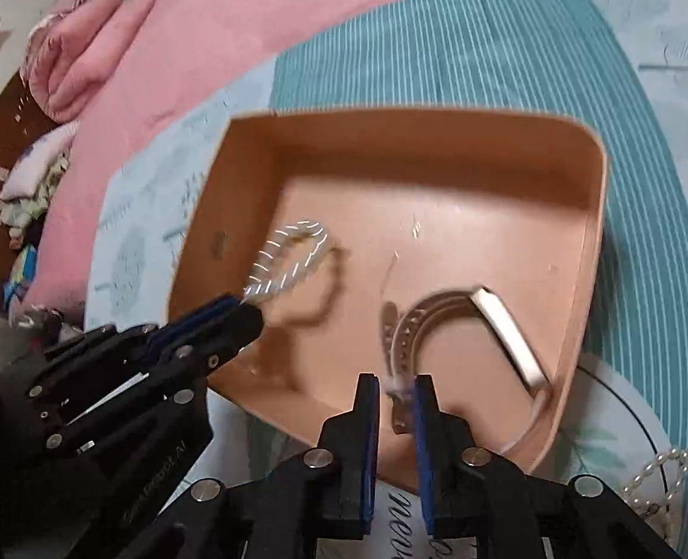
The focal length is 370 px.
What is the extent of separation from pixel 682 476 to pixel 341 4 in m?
0.692

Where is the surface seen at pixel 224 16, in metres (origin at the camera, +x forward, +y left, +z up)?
(0.679, 0.308, 0.625)

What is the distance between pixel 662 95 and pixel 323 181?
236 millimetres

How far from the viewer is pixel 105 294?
0.393m

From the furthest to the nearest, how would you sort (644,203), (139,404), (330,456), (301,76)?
(301,76)
(644,203)
(139,404)
(330,456)

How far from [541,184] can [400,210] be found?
83mm

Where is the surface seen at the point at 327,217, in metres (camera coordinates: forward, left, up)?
(0.234, 0.011, 0.040)

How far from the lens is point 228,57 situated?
610 mm

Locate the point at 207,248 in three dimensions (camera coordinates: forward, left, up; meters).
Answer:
(0.233, 0.091, 0.021)

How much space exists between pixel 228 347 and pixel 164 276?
0.209m

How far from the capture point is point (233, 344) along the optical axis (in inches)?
6.32

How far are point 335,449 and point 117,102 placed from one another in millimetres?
1345

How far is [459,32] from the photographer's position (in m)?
0.214

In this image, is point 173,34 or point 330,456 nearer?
point 330,456

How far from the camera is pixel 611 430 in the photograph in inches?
4.88

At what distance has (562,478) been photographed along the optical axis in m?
0.132

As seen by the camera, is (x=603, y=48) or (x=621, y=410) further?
(x=603, y=48)

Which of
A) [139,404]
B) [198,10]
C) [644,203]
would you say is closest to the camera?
[139,404]

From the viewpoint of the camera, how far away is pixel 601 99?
16.1 centimetres

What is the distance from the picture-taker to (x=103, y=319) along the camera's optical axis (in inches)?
15.25

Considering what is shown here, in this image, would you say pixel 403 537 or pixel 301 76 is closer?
pixel 403 537

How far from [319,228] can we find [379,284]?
56 millimetres

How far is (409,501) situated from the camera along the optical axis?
0.536 ft
